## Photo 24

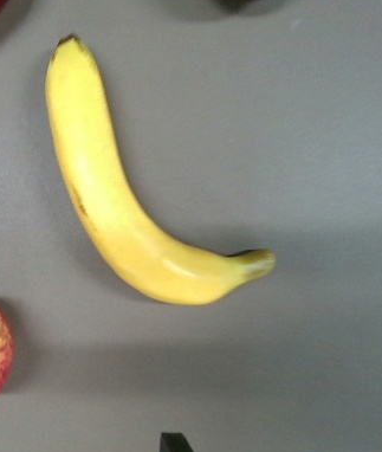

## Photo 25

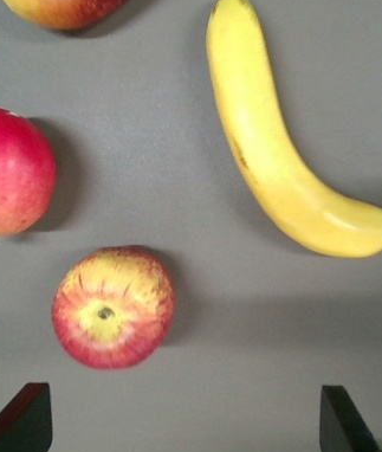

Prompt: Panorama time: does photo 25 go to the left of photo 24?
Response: yes

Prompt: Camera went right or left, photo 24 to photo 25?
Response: left

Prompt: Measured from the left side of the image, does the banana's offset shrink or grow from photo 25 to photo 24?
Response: shrink

